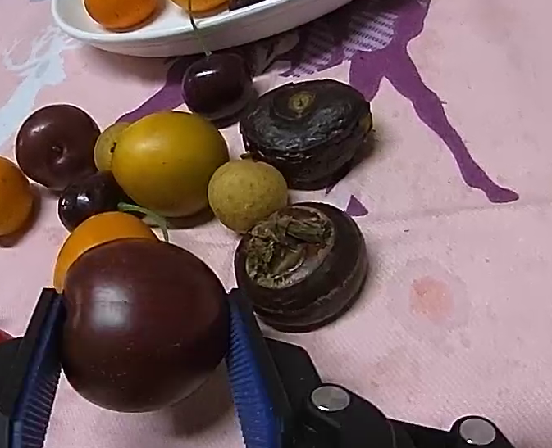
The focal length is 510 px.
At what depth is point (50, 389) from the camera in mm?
95

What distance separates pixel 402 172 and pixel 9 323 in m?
0.157

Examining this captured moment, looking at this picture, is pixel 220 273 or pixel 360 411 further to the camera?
pixel 220 273

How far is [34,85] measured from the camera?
11.25 inches

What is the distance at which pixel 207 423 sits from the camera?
0.436ft

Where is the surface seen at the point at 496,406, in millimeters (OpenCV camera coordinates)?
(58, 45, 113)

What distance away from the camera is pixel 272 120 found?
0.170 meters

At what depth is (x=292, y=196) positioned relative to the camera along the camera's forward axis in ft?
0.579

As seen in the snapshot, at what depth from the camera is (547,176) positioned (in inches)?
5.79

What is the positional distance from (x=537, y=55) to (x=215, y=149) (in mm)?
136

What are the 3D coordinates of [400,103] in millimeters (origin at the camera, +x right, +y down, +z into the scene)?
(50, -45, 188)

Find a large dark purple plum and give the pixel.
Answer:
(142, 334)

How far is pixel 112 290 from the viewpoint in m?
0.101

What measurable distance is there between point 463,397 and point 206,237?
0.102 metres

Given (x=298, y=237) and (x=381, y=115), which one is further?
(x=381, y=115)

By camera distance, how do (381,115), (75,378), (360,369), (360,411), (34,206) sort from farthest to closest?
(34,206) → (381,115) → (360,369) → (75,378) → (360,411)

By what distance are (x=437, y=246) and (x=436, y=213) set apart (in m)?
0.013

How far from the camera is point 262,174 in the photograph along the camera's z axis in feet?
0.520
